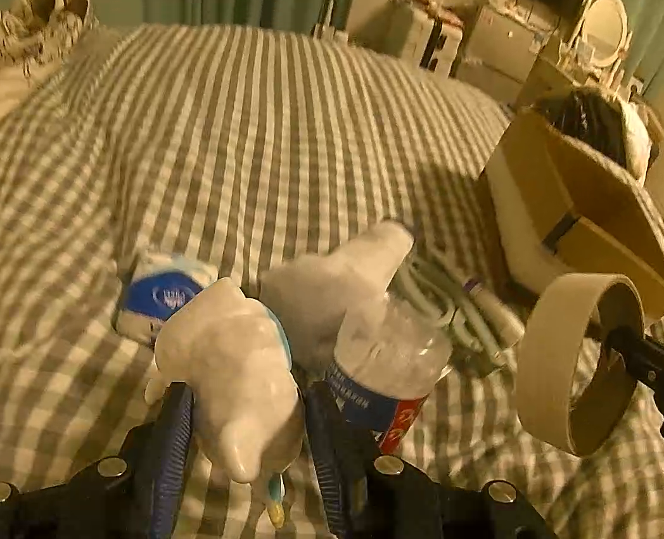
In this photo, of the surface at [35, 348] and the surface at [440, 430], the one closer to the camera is the surface at [35, 348].
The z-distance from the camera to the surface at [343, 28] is 191.0 centimeters.
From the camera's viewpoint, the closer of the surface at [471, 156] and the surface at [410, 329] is the surface at [410, 329].
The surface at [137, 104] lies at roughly 35.9 centimeters from the camera.
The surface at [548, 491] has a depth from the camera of 18.9 centimeters.
